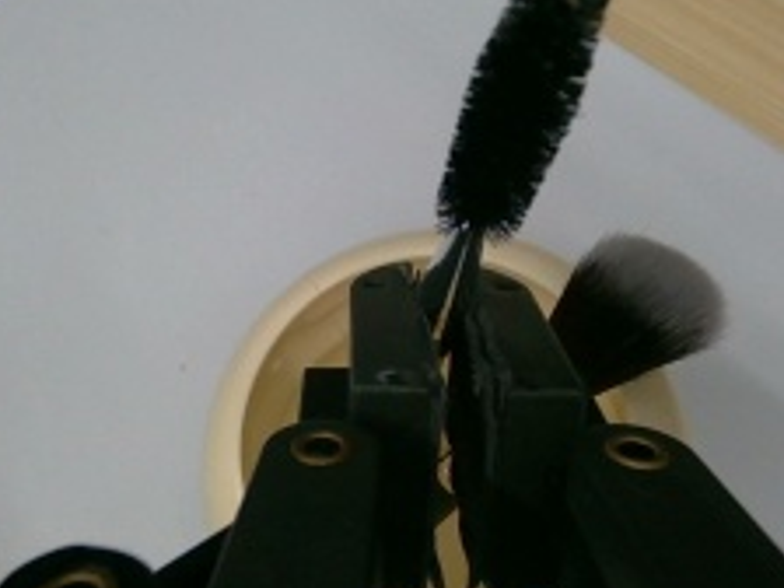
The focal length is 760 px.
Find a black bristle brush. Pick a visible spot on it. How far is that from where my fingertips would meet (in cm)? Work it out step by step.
Where the fingertips would meet: pixel (416, 314), depth ≈ 11.2 cm
Black bristle brush: pixel (638, 313), depth ≈ 12.9 cm
Ahead = object depth − fingertip depth = 12.9 − 11.2 = 1.7 cm
Right of the fingertips ≈ 3.9 cm
Down from the fingertips ≈ 0.1 cm
Distance = √(ahead² + right² + down²) = √(1.7² + 3.9² + 0.1²) = 4.3 cm
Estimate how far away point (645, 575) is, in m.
0.057
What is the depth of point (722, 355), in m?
0.244
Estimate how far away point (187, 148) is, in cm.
32.9
